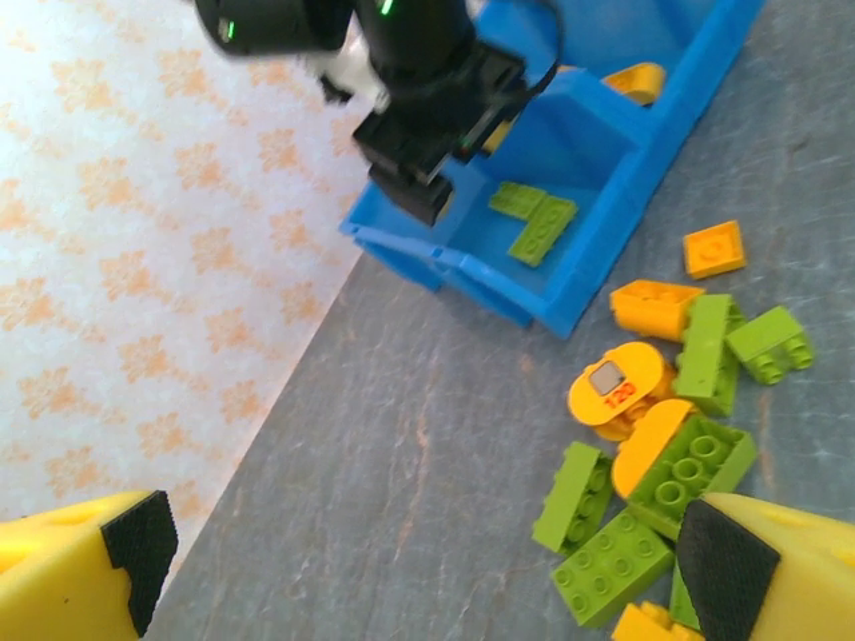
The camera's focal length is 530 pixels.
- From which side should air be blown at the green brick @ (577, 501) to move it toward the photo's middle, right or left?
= right
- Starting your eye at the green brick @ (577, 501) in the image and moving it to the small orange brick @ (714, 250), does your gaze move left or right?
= right
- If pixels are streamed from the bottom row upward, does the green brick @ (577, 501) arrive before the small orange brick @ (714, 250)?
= yes
